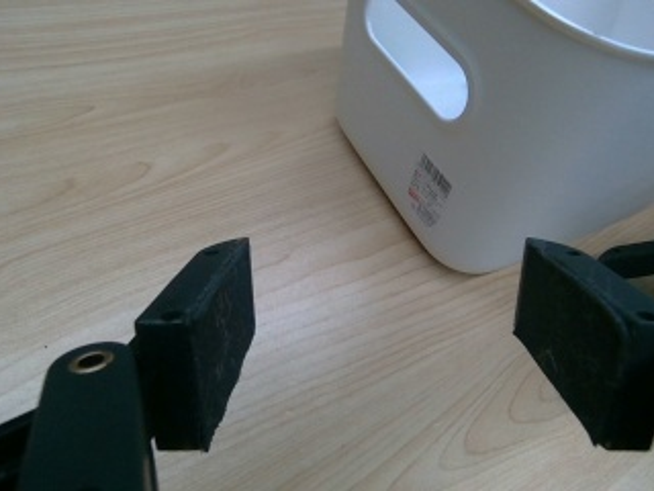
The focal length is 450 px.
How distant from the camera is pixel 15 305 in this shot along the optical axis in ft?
0.694

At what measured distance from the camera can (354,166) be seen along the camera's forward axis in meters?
0.297

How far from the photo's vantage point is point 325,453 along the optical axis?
192 mm

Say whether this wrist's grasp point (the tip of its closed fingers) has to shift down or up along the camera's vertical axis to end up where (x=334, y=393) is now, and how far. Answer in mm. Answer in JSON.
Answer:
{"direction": "down", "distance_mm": 62}

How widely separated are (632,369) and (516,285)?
205mm

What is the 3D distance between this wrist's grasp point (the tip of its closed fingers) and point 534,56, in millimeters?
97

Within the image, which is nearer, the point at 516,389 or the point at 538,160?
the point at 538,160

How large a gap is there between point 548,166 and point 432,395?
0.386 ft

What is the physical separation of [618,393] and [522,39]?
12.5 cm

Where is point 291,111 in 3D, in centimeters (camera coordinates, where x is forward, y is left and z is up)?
(32.0, 2.5, 9.6)

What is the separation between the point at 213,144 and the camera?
290 millimetres

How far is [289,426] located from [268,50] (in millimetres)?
290

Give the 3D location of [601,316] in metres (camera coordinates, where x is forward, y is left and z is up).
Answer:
(0.070, -0.044, -0.011)

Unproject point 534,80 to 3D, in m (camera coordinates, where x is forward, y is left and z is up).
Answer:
(0.151, -0.072, 0.057)

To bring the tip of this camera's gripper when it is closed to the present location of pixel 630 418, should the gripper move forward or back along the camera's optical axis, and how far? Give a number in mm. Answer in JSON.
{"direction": "back", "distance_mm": 46}

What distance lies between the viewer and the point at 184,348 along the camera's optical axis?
0.069m

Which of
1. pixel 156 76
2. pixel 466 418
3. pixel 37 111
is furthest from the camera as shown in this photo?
pixel 156 76

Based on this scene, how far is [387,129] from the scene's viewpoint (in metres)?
0.244

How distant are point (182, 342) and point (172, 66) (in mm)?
314

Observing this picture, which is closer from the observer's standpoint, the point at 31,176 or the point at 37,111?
the point at 31,176

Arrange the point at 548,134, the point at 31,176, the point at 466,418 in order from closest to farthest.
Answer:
the point at 548,134
the point at 466,418
the point at 31,176

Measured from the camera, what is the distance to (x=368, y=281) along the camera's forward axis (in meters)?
0.246

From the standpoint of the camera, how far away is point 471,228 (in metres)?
0.216

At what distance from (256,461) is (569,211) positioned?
188 millimetres

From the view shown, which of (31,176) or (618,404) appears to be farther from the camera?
(31,176)

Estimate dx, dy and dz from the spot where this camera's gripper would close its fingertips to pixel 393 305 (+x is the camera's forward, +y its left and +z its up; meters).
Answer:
(0.126, -0.022, -0.025)

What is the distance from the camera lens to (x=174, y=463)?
0.183m
